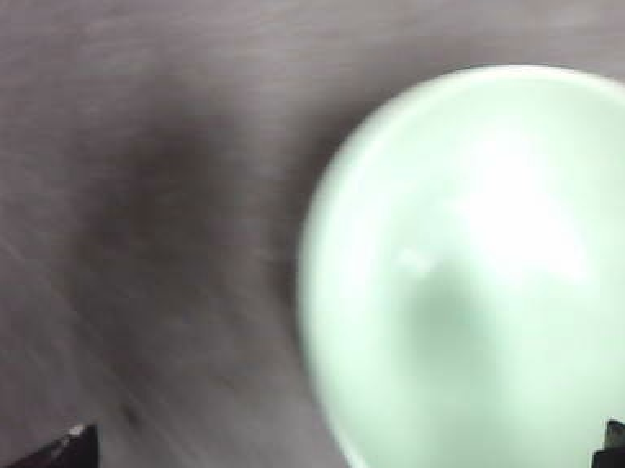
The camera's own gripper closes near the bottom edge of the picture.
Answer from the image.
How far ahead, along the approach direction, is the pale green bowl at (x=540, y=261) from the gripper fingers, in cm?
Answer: 11.9 centimetres ahead.
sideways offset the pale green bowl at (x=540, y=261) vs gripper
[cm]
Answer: For the pale green bowl at (x=540, y=261): 6.3 centimetres to the right.
